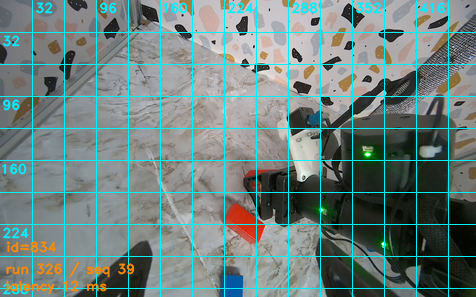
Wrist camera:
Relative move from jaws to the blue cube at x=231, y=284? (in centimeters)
0.3 cm left, 16.7 cm down, 7.3 cm forward

